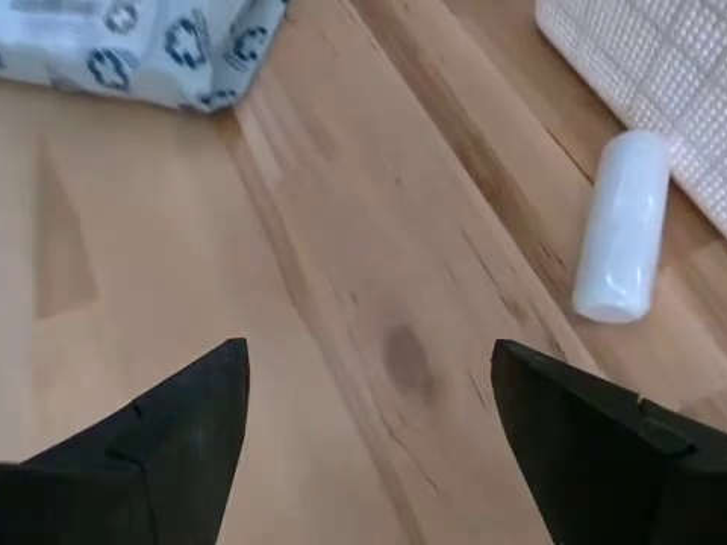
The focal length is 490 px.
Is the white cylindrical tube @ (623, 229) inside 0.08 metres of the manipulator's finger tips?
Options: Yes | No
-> No
